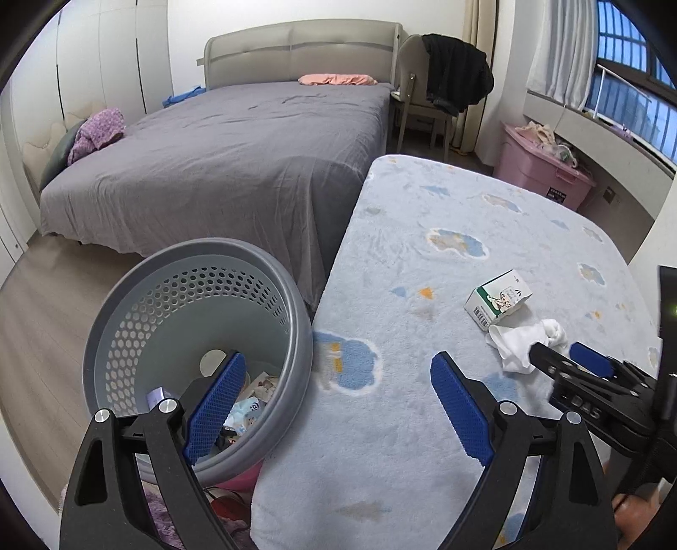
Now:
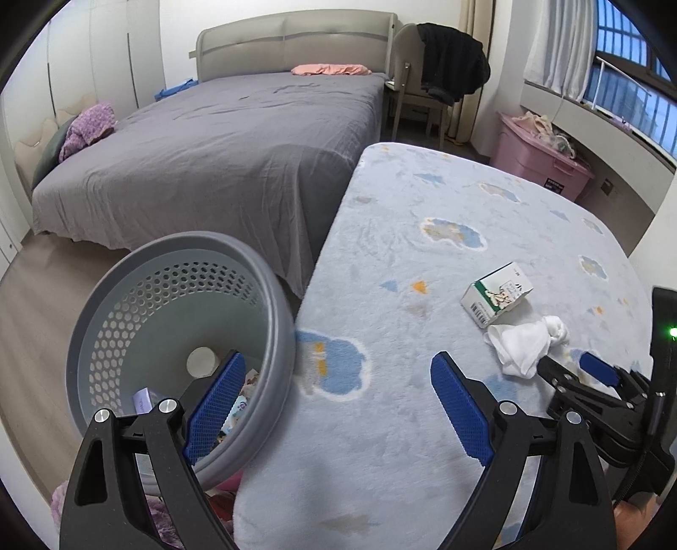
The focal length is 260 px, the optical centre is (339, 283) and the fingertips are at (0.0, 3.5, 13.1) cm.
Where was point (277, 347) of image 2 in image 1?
[298, 346]
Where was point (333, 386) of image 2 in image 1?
[348, 382]
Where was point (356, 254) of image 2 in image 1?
[368, 262]
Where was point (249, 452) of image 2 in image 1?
[270, 443]
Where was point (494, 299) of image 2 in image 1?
[495, 303]
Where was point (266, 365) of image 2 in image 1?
[288, 362]
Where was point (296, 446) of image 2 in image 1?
[315, 436]
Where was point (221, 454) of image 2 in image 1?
[239, 449]
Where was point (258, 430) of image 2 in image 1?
[279, 422]
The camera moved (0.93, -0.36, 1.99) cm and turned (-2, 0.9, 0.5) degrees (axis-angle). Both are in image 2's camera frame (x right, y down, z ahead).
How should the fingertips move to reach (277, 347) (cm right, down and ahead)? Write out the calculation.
Match in image 1: (298, 346)
Lens distortion: small
Corrected for the turn = (298, 346) rotated by (2, -0.9, -0.5) degrees = (295, 337)
Parallax in x = 295 − 277 = 18 px
Pixels from centre = 295 − 339 = -44 px
Depth = (focal length × move right − pixels from centre × move ahead) ÷ parallax = (260 × 0.93 − (-44) × 1.99) ÷ 18 = (241.8 − (-87.56)) ÷ 18 = 329.36 ÷ 18 = 18.3 cm
Right of the camera ≈ -4.5 cm
Down from the camera ≈ 4.7 cm
Offset = (right, down, depth) − fingertips = (-4.5, 4.7, 18.3) − (0.0, 3.5, 13.1) = (-4.5, 1.2, 5.2) cm
Between the fingers? no
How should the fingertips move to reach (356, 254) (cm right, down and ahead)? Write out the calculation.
Match in image 1: (368, 262)
Lens distortion: small
Corrected for the turn = (368, 262) rotated by (2, -0.9, -0.5) degrees = (364, 253)
Parallax in x = 364 − 356 = 8 px, too small to triangulate
Depth ≈ 26.9 cm
Right of the camera ≈ 1.9 cm
Down from the camera ≈ -3.1 cm
Offset = (right, down, depth) − fingertips = (1.9, -3.1, 26.9) − (0.0, 3.5, 13.1) = (1.9, -6.6, 13.8) cm
Between the fingers? no
